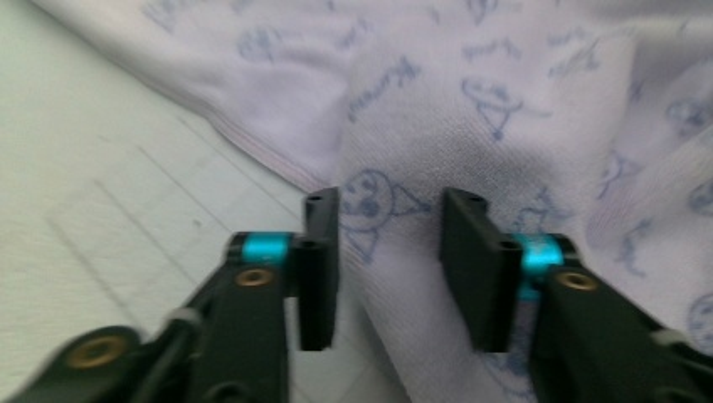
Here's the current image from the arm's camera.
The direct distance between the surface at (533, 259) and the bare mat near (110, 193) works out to 143mm.
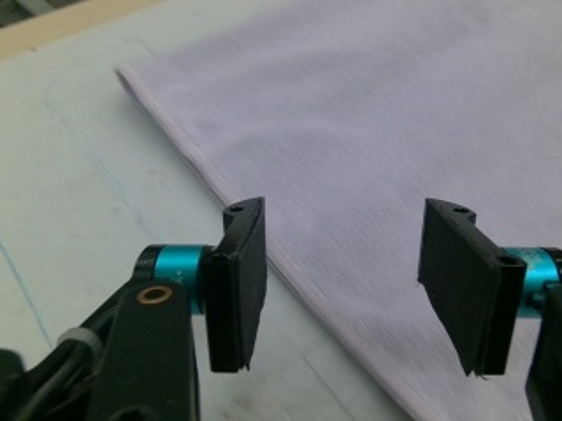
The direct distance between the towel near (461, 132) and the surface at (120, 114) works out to 193mm.
